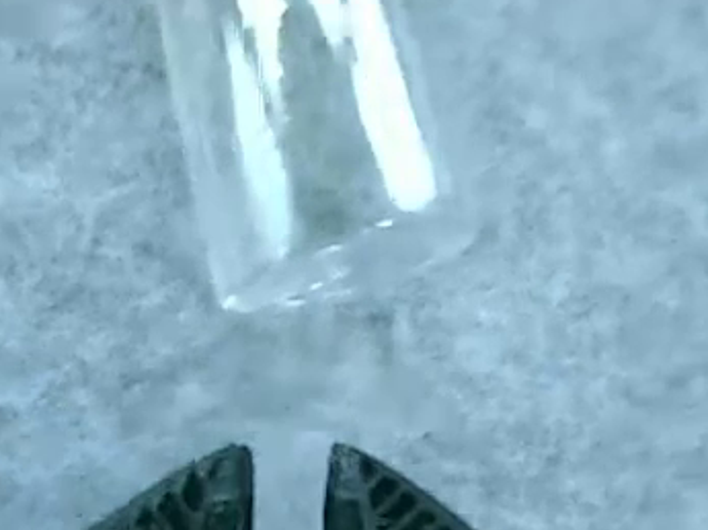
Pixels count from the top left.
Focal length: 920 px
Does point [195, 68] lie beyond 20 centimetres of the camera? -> No
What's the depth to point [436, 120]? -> 18.4 centimetres
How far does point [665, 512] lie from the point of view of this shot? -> 17.7 centimetres
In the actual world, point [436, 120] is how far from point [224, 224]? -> 4.9 centimetres
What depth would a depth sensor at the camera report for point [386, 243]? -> 17.3 centimetres
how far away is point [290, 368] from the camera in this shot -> 16.0 centimetres
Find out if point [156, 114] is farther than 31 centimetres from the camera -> No
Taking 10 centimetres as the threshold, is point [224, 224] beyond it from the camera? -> Yes
